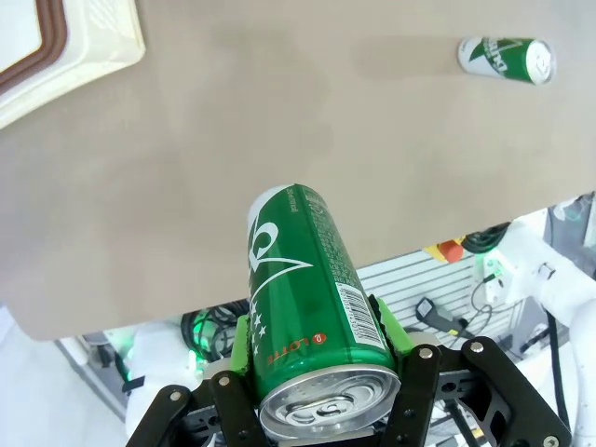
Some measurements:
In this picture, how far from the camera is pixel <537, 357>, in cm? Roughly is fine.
Approx. 83 cm
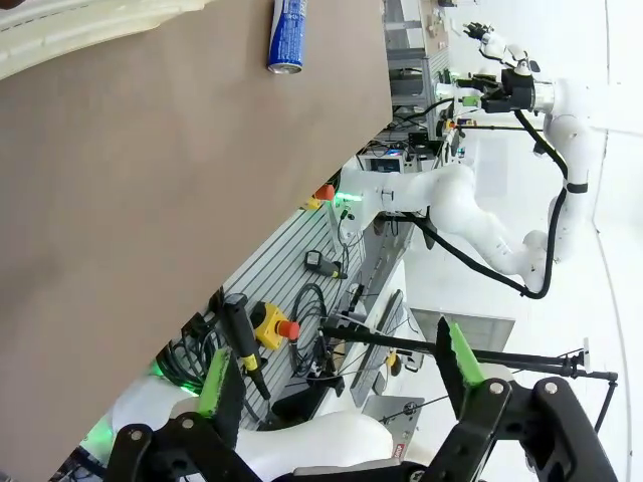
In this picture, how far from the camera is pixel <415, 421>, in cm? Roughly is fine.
Approx. 111 cm
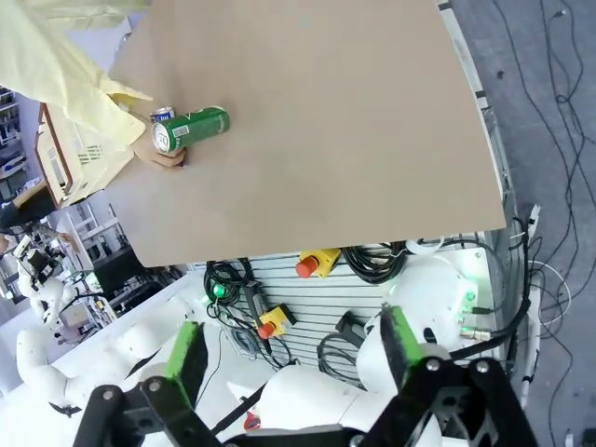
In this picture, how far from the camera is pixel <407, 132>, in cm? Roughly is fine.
Approx. 40 cm
